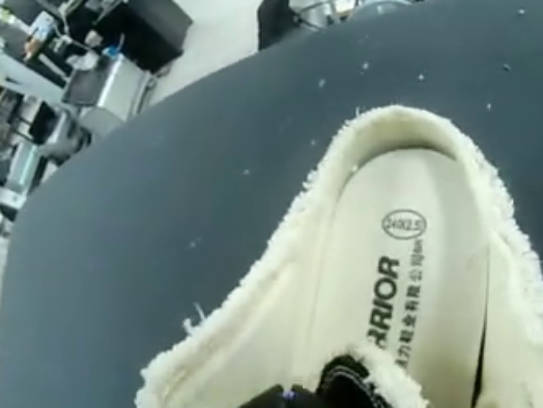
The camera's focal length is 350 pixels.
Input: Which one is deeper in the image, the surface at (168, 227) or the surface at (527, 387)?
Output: the surface at (168, 227)
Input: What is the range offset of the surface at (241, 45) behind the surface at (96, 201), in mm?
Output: 1362 millimetres
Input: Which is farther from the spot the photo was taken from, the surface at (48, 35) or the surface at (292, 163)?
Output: the surface at (48, 35)
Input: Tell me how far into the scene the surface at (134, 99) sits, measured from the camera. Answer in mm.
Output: 1837 millimetres
